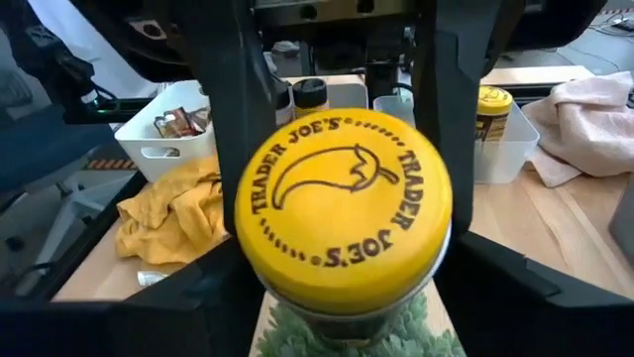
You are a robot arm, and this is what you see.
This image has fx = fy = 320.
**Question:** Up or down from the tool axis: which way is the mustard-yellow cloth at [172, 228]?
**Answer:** down

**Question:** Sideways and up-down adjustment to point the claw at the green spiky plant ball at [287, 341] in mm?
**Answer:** 24 millimeters to the left / 74 millimeters down

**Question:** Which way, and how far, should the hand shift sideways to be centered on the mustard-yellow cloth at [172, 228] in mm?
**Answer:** 163 millimeters to the left

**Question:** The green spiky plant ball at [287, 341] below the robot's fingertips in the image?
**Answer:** yes

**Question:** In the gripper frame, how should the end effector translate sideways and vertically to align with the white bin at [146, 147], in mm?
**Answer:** 241 millimeters to the left / 59 millimeters down

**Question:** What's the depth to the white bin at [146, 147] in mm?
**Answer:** 438 millimeters

